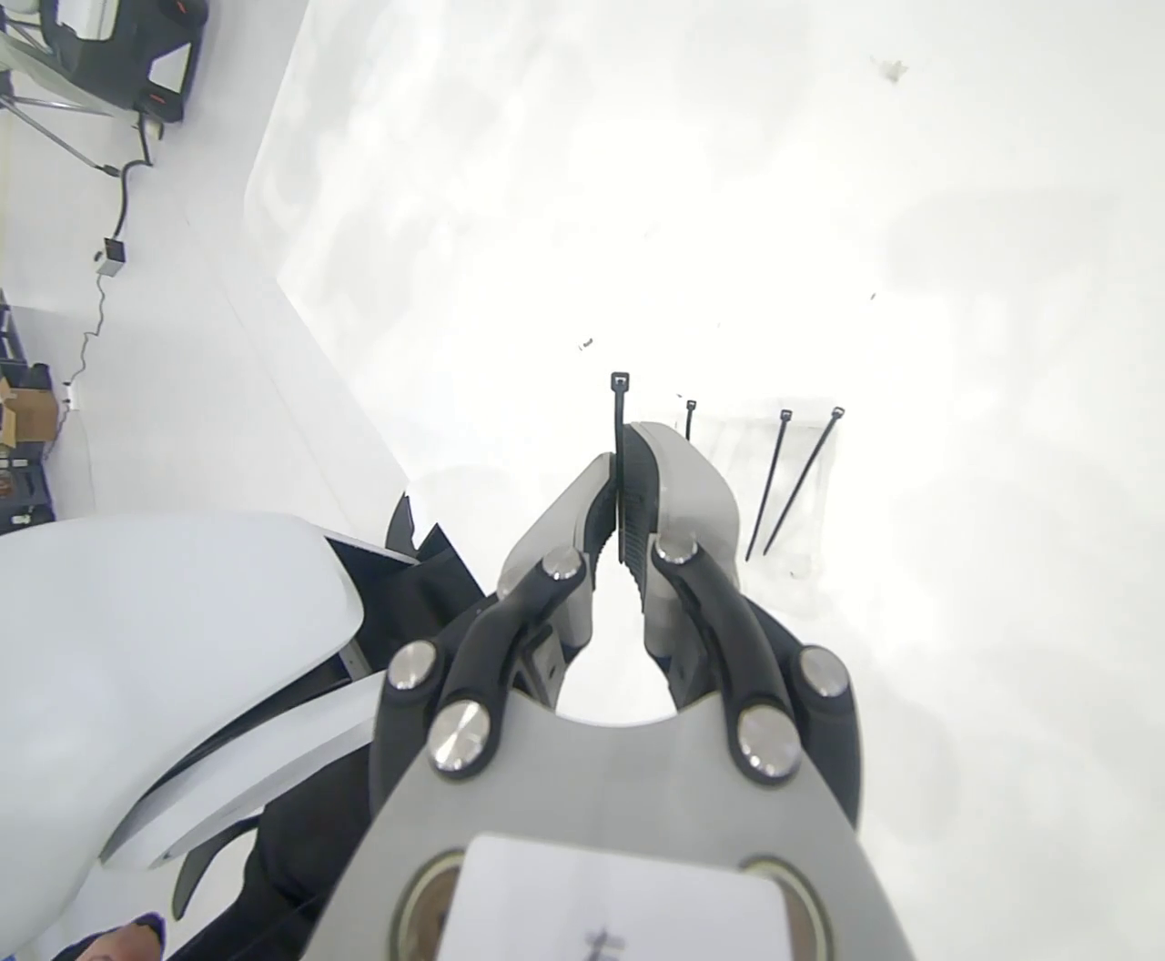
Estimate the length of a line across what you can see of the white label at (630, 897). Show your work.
Actual size ≈ 3.5 cm
Endpoints: (454, 897), (782, 897)
Size in pixels = 782 - 454 = 328 px
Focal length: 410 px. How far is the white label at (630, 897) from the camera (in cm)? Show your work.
Depth = focal length × actual size / size in pixels = 410 × 3.5 / 328 = 4.4 cm
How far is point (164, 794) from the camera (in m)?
0.25
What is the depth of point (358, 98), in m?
0.36
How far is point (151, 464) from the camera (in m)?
2.28
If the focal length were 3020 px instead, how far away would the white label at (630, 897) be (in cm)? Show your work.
Depth = focal length × actual size / size in pixels = 3020 × 3.5 / 328 = 32.2 cm
